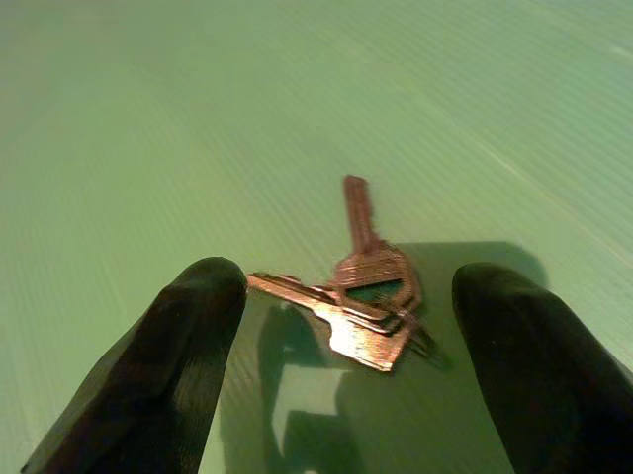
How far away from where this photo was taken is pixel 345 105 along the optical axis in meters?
0.14

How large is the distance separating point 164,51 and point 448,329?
0.566 feet

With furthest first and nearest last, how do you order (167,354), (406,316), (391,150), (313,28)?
(313,28)
(391,150)
(406,316)
(167,354)

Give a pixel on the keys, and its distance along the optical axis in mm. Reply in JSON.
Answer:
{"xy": [360, 297], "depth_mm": 112}

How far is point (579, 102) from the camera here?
0.12m

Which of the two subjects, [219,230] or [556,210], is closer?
[556,210]

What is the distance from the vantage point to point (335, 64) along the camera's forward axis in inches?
5.82

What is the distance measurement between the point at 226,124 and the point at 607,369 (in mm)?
141

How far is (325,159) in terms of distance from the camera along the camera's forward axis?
0.14 m

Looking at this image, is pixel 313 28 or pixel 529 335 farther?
pixel 313 28

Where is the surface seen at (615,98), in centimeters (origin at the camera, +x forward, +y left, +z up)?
(11.2, -8.4, 4.0)

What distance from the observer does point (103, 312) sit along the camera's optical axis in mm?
139

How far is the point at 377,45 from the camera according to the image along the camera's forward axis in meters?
0.14

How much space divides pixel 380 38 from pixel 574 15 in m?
0.06

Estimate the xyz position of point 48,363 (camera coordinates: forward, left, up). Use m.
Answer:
(0.138, 0.093, -0.043)

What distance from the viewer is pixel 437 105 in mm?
129

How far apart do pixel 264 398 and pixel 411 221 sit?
0.07m

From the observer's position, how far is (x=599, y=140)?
109mm
